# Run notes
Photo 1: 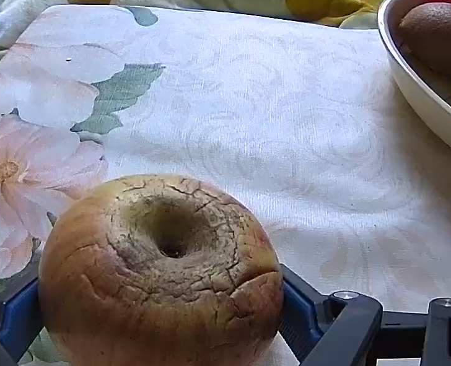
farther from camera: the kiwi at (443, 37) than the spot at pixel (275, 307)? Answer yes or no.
Yes.

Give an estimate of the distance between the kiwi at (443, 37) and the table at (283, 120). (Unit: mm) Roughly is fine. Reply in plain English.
The kiwi at (443, 37) and the table at (283, 120) sit about 118mm from each other.

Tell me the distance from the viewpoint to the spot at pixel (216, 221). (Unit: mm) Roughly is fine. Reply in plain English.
Looking through the camera, the spot at pixel (216, 221) is about 120mm away.

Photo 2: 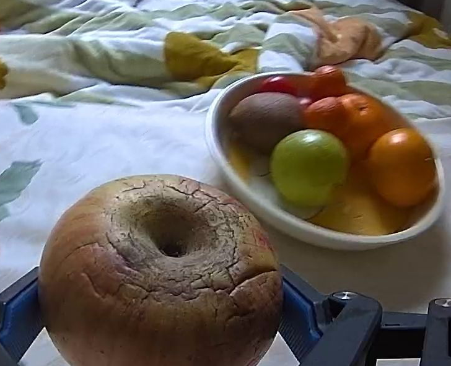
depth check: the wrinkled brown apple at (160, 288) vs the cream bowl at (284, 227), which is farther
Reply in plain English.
Between the wrinkled brown apple at (160, 288) and the cream bowl at (284, 227), the more distant from the lens is the cream bowl.

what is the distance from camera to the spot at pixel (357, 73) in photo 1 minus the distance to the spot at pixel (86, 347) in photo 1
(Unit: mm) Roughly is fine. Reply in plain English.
The camera's distance to the spot at pixel (357, 73) in photo 1 is greater than its distance to the spot at pixel (86, 347) in photo 1 by 173mm.

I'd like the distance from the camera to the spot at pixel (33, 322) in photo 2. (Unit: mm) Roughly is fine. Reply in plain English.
The distance from the camera to the spot at pixel (33, 322) in photo 2 comes out to 108mm.

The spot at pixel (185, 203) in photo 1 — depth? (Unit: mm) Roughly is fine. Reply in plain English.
By my estimate, the spot at pixel (185, 203) in photo 1 is 121mm from the camera.

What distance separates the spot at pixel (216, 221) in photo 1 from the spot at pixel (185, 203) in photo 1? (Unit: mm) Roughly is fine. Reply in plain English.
Measured point to point, the spot at pixel (216, 221) in photo 1 and the spot at pixel (185, 203) in photo 1 are 10mm apart.

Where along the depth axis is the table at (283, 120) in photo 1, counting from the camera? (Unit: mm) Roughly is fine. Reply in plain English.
The scene depth at the table at (283, 120) in photo 1 is 240mm.

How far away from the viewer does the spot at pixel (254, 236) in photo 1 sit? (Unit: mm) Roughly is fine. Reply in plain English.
The image puts the spot at pixel (254, 236) in photo 1 at a depth of 120mm.

